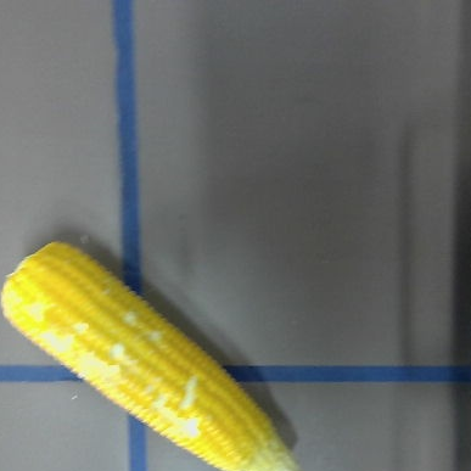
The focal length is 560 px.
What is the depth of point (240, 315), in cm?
32.3
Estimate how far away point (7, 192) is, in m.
0.302
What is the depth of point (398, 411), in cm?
33.9
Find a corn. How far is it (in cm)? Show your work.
Pixel: (63, 301)
Opposite edges: (128, 411), (185, 337)
Span in pixels = √((185 − 128)² + (411 − 337)²) = 93 px
True span ≈ 4.7 cm
Depth = focal length × true span ÷ span in pixels = 560 × 4.7 ÷ 93 = 28.3 cm
